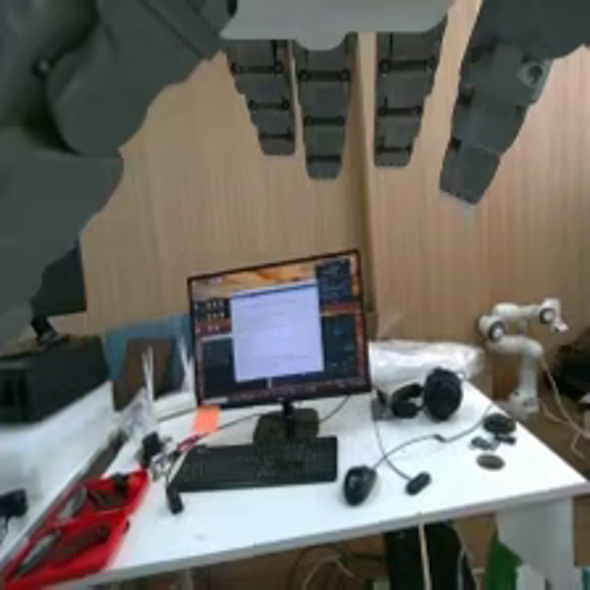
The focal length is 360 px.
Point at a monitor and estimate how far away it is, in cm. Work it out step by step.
Position in the image: (296, 330)
Edge pixels: (196, 352), (364, 340)
Size in pixels = sqrt((364 - 196)^2 + (352 - 340)^2) = 168 px
Actual size ≈ 51.2 cm
Depth = focal length * actual size / size in pixels = 360 * 51.2 / 168 = 109.7 cm
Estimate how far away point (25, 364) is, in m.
1.02
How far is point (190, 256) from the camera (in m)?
2.63
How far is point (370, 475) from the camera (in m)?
0.81
